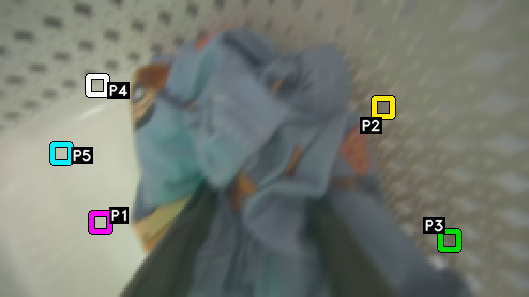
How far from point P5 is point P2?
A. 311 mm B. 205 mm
B.
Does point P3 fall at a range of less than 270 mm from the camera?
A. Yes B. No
A.
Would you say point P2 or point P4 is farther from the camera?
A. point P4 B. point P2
B.
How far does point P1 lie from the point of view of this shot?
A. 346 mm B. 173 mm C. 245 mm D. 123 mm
D.
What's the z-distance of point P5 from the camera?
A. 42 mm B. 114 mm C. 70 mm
B.
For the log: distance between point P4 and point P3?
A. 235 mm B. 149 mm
A.
